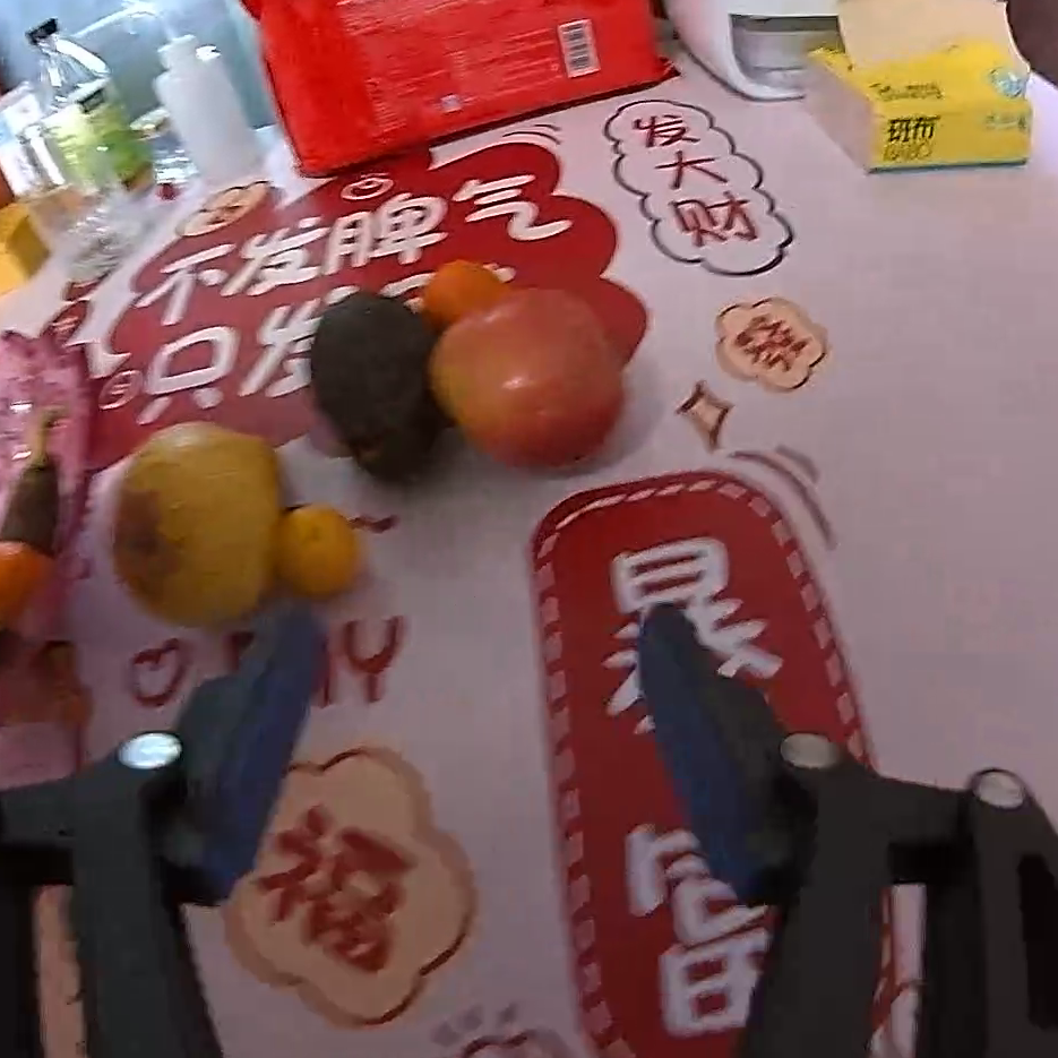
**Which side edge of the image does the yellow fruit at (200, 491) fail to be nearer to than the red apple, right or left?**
right

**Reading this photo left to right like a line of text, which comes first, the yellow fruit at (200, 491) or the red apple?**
the yellow fruit

